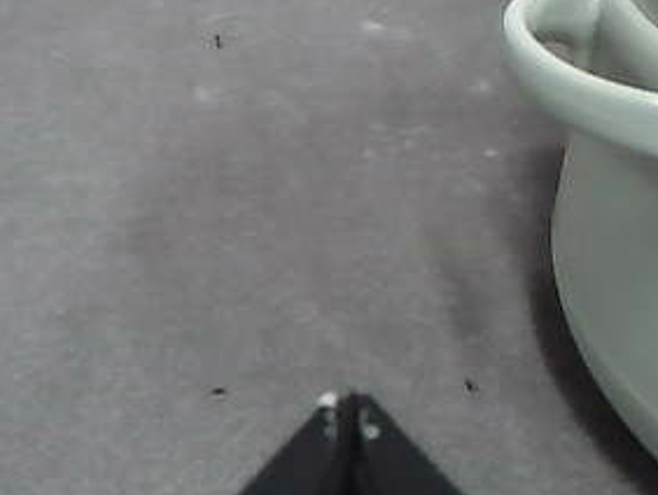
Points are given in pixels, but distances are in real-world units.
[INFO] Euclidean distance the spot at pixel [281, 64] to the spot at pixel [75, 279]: 17.4 cm
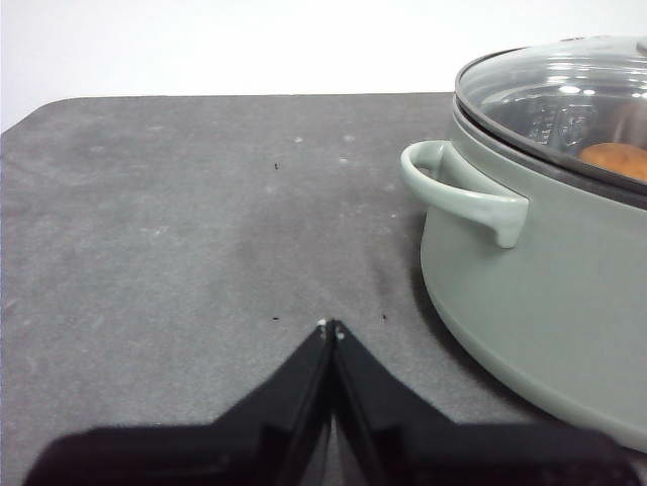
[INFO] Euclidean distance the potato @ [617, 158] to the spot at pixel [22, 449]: 36.0 cm
